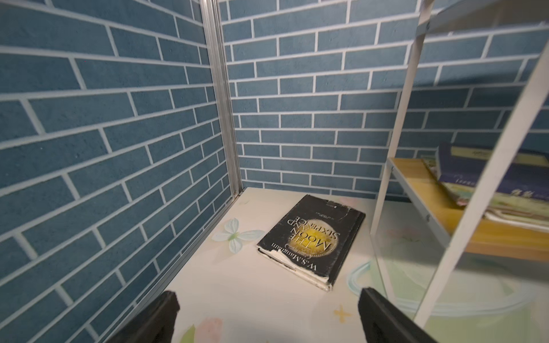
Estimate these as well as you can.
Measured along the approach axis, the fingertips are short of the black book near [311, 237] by 23.8 cm.
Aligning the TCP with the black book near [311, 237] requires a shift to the right.
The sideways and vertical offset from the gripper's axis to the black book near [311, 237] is 8.8 cm to the right and 17.8 cm down.
